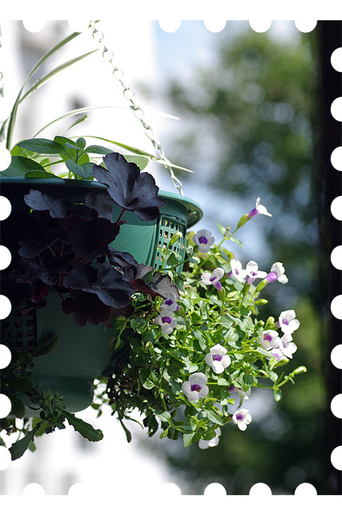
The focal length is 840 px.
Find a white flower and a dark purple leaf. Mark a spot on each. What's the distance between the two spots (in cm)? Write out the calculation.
White flower: pixel (195, 386), depth ≈ 89.9 cm
Dark purple leaf: pixel (130, 186), depth ≈ 87.0 cm
Difference in the image plane ≈ 22.2 cm
Depth difference = 89.9 - 87.0 = 2.9 cm
Straight-line distance = √(difference in the image plane² + depth difference²) = √(22.2² + 2.9²) = 22.4 cm
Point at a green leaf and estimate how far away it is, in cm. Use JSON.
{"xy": [42, 146], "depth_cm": 92.3}
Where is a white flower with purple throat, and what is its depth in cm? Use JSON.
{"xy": [218, 358], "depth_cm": 90.0}
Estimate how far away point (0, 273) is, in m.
0.849
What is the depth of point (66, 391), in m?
0.953
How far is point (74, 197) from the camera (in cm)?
87.5
